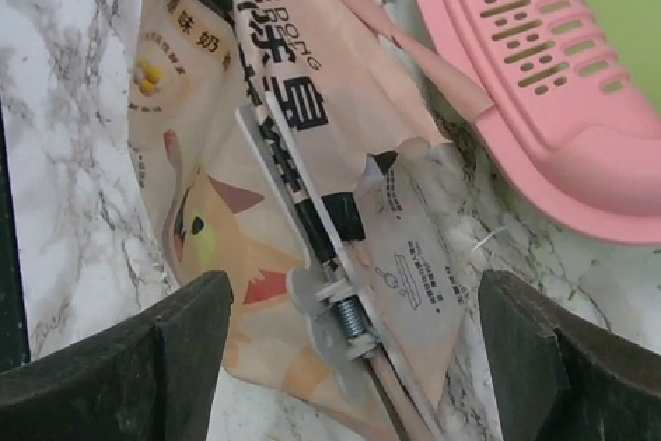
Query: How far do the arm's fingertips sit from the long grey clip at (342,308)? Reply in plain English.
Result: Straight-line range from the fingertips to the long grey clip at (342,308): 2.4 cm.
